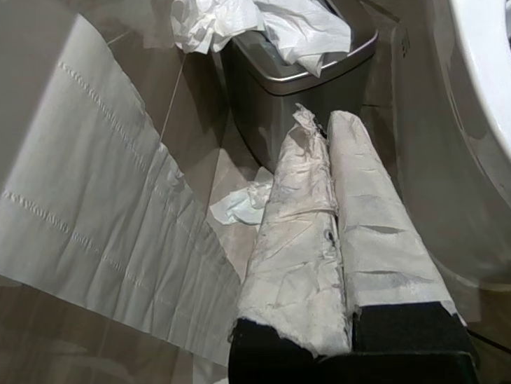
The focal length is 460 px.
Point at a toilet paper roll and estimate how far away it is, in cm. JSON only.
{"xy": [15, 179], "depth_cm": 15.3}
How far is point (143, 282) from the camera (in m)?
0.276
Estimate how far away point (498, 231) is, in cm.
46.3
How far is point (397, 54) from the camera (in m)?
0.888
